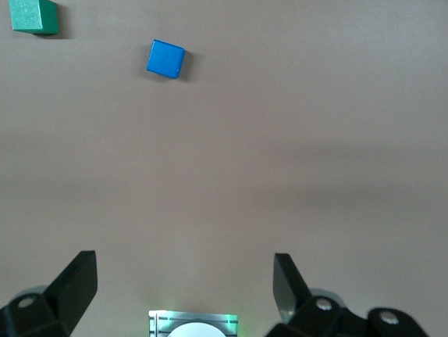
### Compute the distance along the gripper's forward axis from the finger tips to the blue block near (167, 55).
33.4 cm.

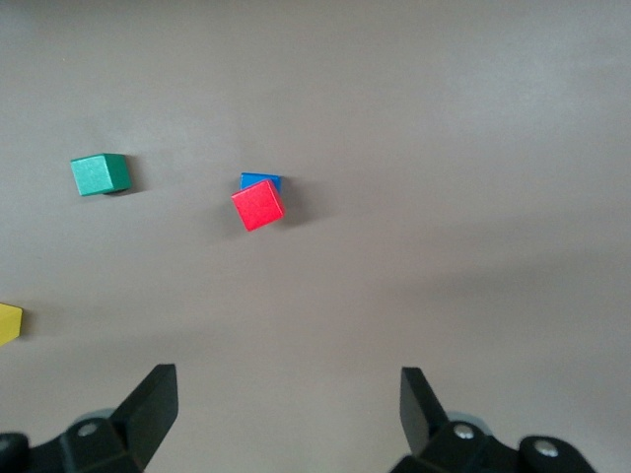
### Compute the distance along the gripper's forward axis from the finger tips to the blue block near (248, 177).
35.8 cm.

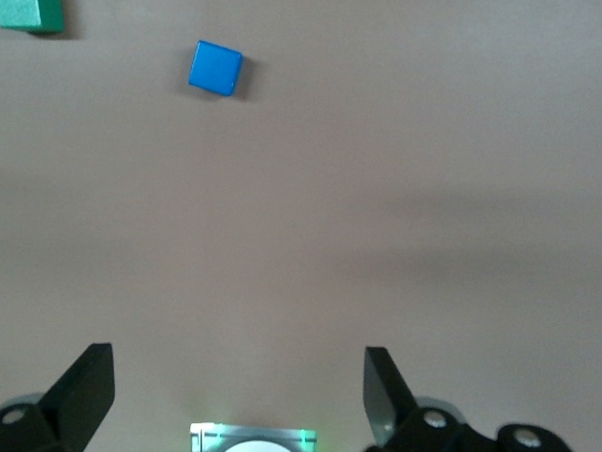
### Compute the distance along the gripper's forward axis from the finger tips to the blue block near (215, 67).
33.3 cm.

